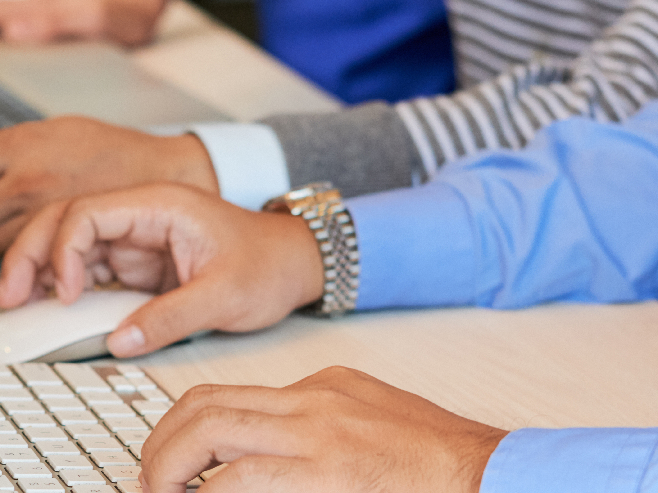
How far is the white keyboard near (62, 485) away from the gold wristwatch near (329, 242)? 27.7 cm.
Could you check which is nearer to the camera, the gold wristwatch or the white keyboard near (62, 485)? The white keyboard.
